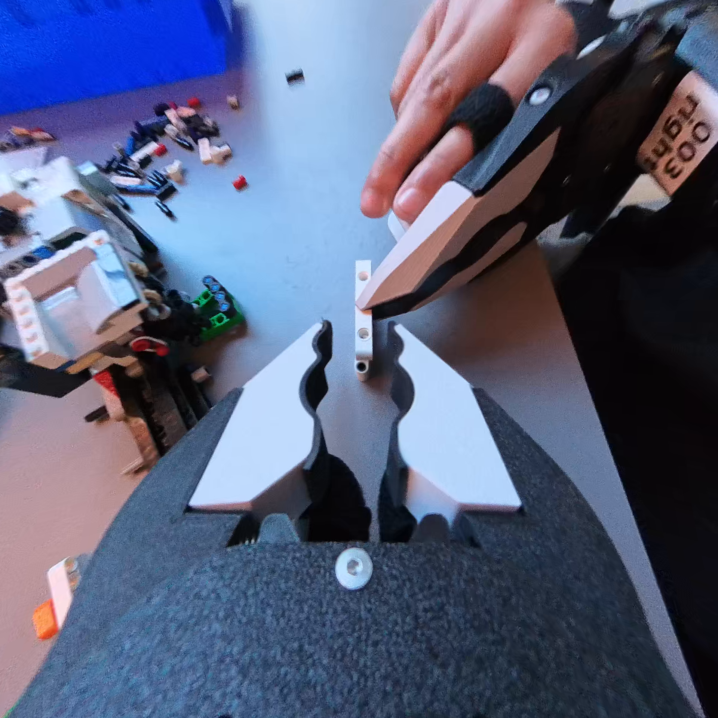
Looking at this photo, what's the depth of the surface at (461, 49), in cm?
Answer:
Close to 12.6 cm.
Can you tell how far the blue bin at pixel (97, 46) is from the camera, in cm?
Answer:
That's 25.4 cm.
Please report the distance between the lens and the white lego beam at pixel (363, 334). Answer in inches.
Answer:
It's 5.7 in away.
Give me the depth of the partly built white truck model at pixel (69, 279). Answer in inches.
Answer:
5.4 in from the camera.
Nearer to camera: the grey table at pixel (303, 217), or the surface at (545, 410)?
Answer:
That would be the surface at (545, 410).
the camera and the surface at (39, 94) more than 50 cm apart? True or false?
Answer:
false
